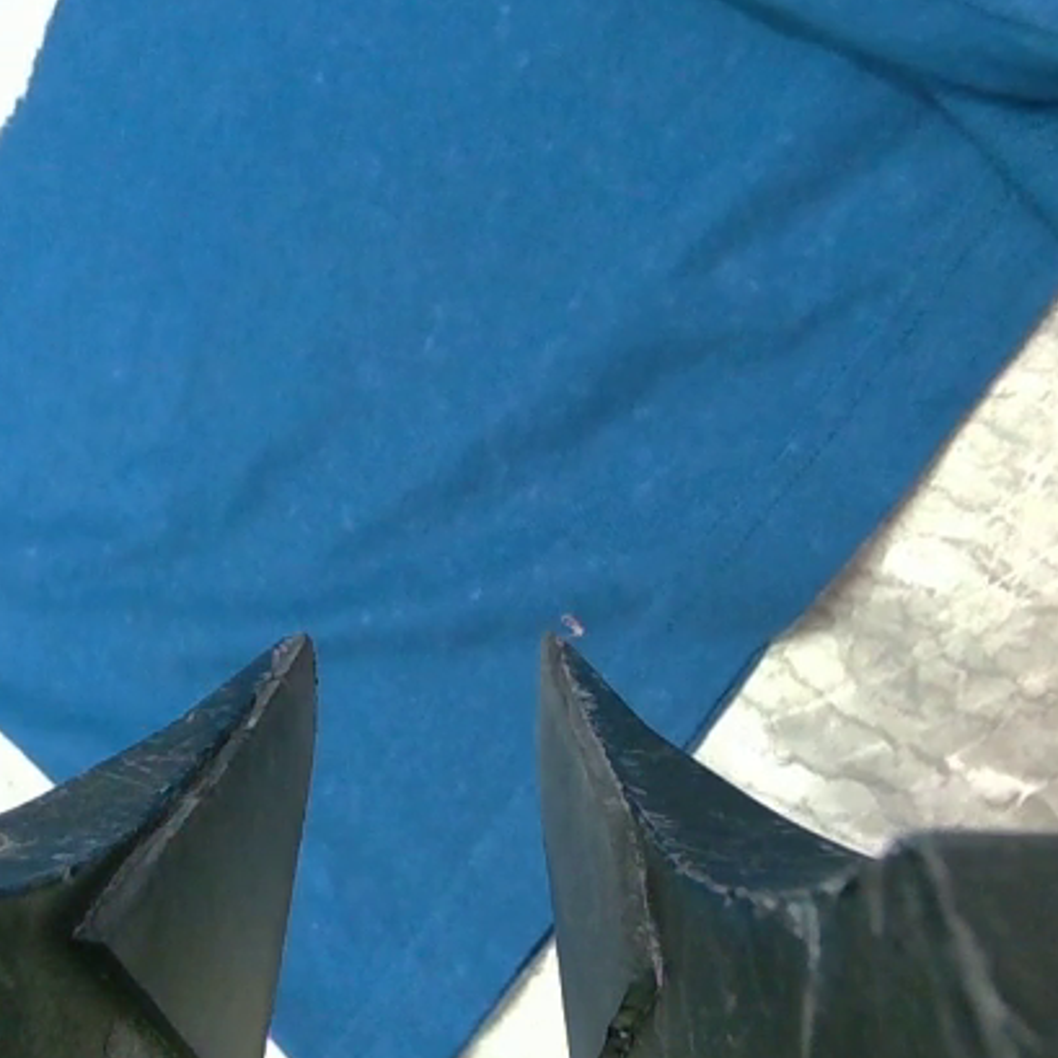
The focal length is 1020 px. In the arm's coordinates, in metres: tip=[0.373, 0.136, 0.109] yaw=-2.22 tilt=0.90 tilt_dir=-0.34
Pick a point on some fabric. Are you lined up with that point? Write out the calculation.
Fabric: at (428, 296)
Spot straight below the gripper: (587, 607)
Offset right in the picture ≈ -0.040 m
Offset up in the picture ≈ 0.075 m
Picture right, in the arm's axes = (cos(yaw), sin(yaw)) = (cos(-2.22), sin(-2.22)) = (-0.605, -0.797)
Picture up, in the arm's axes = (-sin(yaw), cos(yaw)) = (0.797, -0.605)
Move = offset right × picture right + offset up × picture up = -0.040 × (-0.605, -0.797) + 0.075 × (0.797, -0.605) = (0.084, -0.013) m
New position = tip + move = (0.373, 0.136) + (0.084, -0.013) = (0.457, 0.123) m
Distance to move = √(0.084² + (-0.013)²) = 0.085 m
Lined up (within 0.02 m)? 0.085 ≥ 0.02, so no
